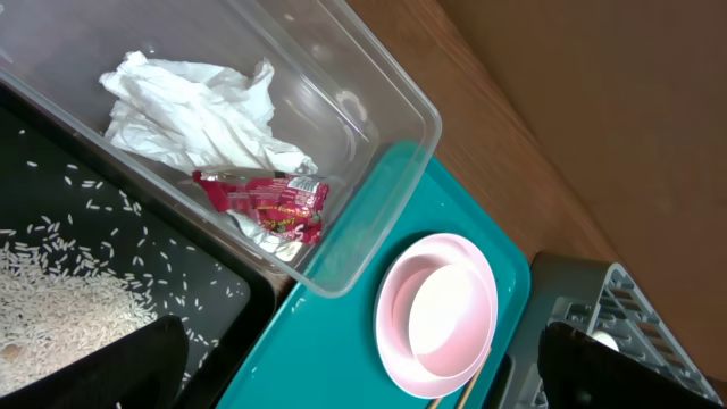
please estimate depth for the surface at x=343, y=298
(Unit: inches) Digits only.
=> 15.0
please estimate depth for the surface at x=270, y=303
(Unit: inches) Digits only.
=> 13.1
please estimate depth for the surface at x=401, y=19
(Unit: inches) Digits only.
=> 17.2
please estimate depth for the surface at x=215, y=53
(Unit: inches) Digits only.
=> 12.6
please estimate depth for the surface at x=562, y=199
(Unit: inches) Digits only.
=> 23.6
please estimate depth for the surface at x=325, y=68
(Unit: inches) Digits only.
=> 14.1
